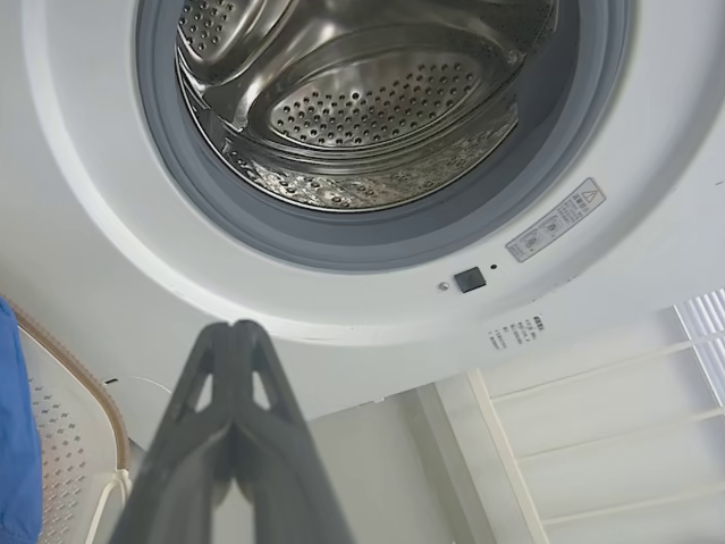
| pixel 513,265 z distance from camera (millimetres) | 533 |
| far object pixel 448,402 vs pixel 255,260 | pixel 448,402 |
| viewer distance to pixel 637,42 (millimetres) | 419 |
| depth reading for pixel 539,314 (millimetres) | 543 |
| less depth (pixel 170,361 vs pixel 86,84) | pixel 86,84 |
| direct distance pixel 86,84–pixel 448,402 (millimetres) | 2064 |
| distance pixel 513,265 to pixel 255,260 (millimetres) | 231 |
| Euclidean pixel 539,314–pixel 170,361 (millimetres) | 367 |
